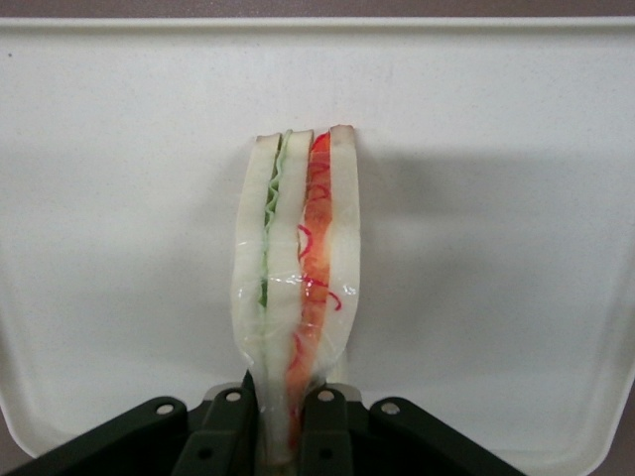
Q: Range to the sandwich at pixel (296, 269)? Give it in centimetres.
A: approximately 13.0 cm
Q: How far is the tray at pixel (496, 198) from the spot at (414, 202)? Give it in centimetres.
A: approximately 4.1 cm
Q: Let me know the depth of the tray at pixel (496, 198). Give it in centimetres.
A: approximately 19.3 cm
Q: How far is the spot at (212, 426) from me, looking through this camera? Give it in centimetres.
A: approximately 10.0 cm
Q: Camera-to-spot at (499, 147) range? Give it in centimetres.
A: approximately 18.5 cm
Q: I want to know how far the spot at (358, 434) is from the spot at (212, 426). Give it in centimetres.
A: approximately 4.0 cm
Q: From this vantage point, how far off is the spot at (605, 49)? Give it in centimetres.
A: approximately 16.8 cm
Q: At what distance from the camera does the spot at (358, 434) appear? Give it in centimetres.
A: approximately 10.7 cm
